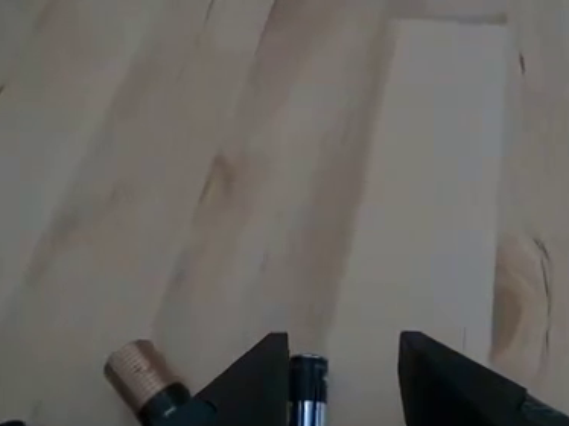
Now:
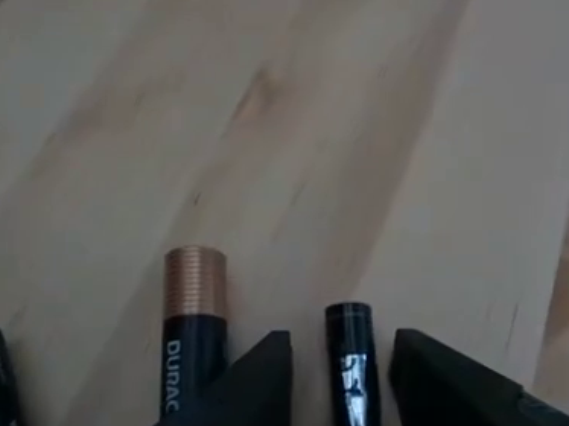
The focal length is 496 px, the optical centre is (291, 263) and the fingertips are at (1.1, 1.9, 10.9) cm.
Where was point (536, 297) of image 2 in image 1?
[480, 321]
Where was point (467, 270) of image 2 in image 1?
[419, 305]
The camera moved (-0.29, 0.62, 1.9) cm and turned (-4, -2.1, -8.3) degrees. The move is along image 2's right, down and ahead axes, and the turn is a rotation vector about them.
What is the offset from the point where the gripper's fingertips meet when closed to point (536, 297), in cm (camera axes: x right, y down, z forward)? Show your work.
Same point in image 1: (480, 321)
Lens distortion: small
Corrected for the turn = (480, 321) rotated by (4, 2.1, 8.3) degrees = (492, 315)
Parallax in x = 492 - 536 = -44 px
Pixels from centre = 492 - 291 = 201 px
Depth = (focal length · move right - pixels from centre · move ahead) / parallax = (496 · (-0.29) - 201 · 1.9) / (-44) = (-143.84 - 381.9) / (-44) = -525.74 / (-44) = 11.9 cm
Right of the camera = (x - centre x) · depth / focal length = (536 - 291) · 11.9 / 496 = 5.9 cm
Down from the camera = (y - centre y) · depth / focal length = (297 - 263) · 11.9 / 496 = 0.8 cm
From the fingertips = (right, down, depth) - fingertips = (5.9, 0.8, 11.9) - (1.1, 1.9, 10.9) = (4.8, -1.1, 1.0) cm
Would closing now pinch that exact spot? maybe
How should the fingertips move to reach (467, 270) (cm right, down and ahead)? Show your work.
Same point in image 1: (419, 305)
Lens distortion: small
Corrected for the turn = (419, 305) rotated by (4, 2.1, 8.3) degrees = (433, 290)
Parallax in x = 433 - 467 = -34 px
Pixels from centre = 433 - 291 = 142 px
Depth = (focal length · move right - pixels from centre · move ahead) / parallax = (496 · (-0.29) - 142 · 1.9) / (-34) = (-143.84 - 269.8) / (-34) = -413.64 / (-34) = 12.2 cm
Right of the camera = (x - centre x) · depth / focal length = (467 - 291) · 12.2 / 496 = 4.3 cm
Down from the camera = (y - centre y) · depth / focal length = (270 - 263) · 12.2 / 496 = 0.2 cm
From the fingertips = (right, down, depth) - fingertips = (4.3, 0.2, 12.2) - (1.1, 1.9, 10.9) = (3.2, -1.7, 1.3) cm
Would closing now pinch that exact spot? no
